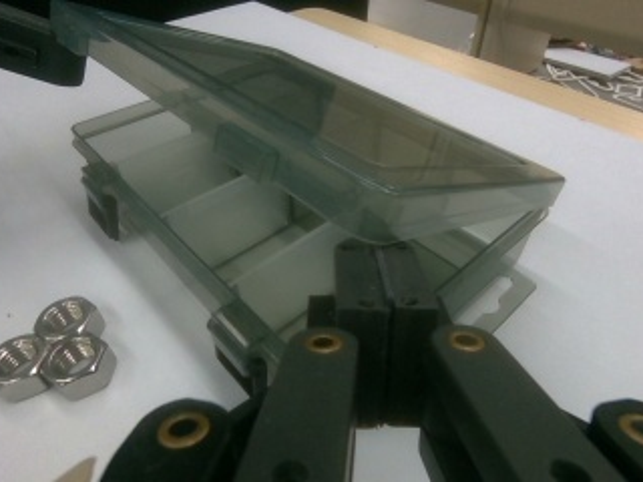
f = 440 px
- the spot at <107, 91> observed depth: 33.9 centimeters
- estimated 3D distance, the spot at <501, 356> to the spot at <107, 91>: 36.0 centimeters
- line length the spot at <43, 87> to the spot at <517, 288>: 36.9 centimeters
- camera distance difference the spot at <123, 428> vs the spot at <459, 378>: 9.1 centimeters
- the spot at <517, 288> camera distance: 15.2 centimeters
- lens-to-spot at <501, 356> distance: 6.6 centimeters
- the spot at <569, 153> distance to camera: 27.8 centimeters
